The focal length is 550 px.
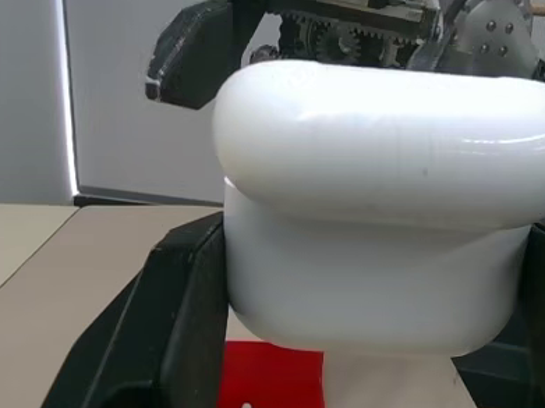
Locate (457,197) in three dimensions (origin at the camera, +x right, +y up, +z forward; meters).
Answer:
(0.025, 0.001, 0.073)

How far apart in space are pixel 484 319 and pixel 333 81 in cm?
4.7

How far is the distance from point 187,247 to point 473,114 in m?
0.045

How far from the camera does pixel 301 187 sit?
0.247 feet

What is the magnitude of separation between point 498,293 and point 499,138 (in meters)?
0.030

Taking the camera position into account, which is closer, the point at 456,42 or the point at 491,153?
the point at 491,153

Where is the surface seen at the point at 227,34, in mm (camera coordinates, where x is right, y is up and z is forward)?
(-14, 54, 175)

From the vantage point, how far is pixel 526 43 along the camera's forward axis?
0.255m

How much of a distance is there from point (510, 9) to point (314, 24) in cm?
11.3

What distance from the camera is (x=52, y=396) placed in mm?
65

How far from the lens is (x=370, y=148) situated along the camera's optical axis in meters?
0.072

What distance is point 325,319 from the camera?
0.302 feet

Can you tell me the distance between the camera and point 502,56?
0.836 feet

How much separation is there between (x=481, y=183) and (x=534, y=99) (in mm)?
15

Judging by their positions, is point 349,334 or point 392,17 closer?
point 349,334

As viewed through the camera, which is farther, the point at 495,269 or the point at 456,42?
the point at 456,42

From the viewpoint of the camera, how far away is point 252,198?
0.266ft

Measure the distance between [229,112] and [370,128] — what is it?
0.065 feet

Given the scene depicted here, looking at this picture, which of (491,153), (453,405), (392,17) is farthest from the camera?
(453,405)

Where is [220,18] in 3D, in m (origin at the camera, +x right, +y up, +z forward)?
(-0.015, 0.056, 0.167)

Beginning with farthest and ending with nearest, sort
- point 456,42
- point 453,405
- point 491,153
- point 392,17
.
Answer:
point 453,405, point 456,42, point 392,17, point 491,153

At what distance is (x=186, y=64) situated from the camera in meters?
0.145

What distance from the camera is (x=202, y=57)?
0.517 ft
